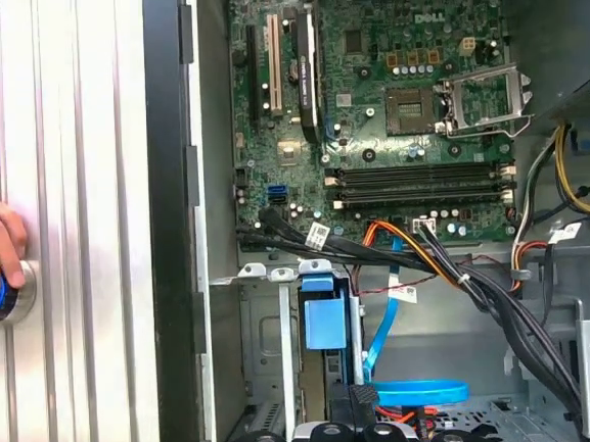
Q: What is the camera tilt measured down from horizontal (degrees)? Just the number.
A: 81
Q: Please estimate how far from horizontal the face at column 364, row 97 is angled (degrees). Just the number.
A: 1
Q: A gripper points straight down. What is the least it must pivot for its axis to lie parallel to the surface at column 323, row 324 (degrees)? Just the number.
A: 86
